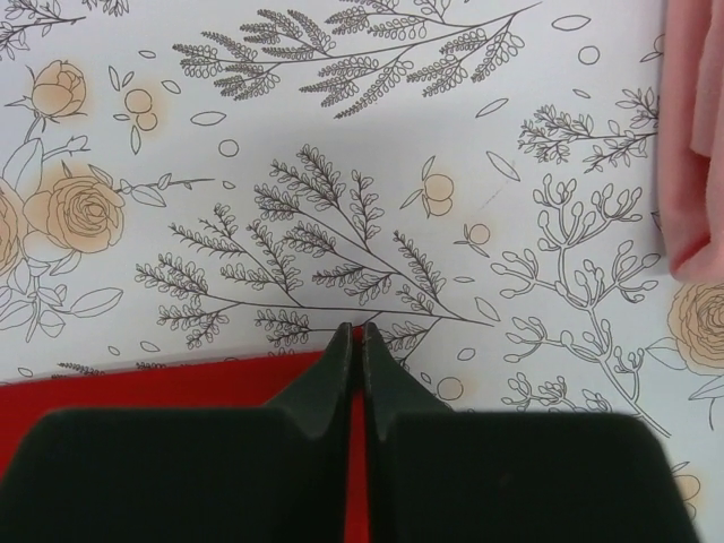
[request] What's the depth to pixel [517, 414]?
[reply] approximately 34 mm
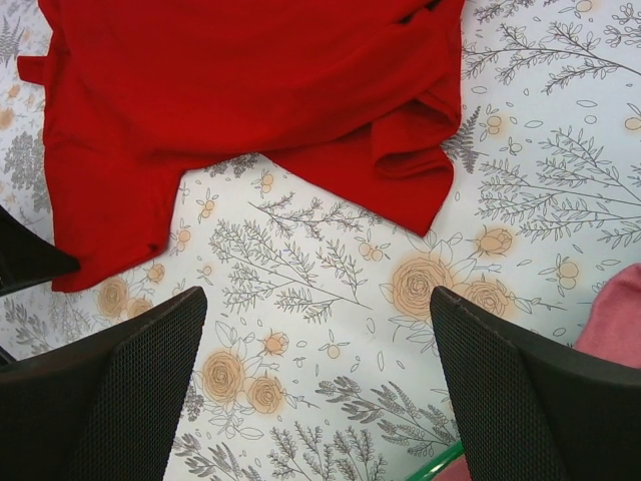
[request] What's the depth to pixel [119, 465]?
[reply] approximately 86 mm
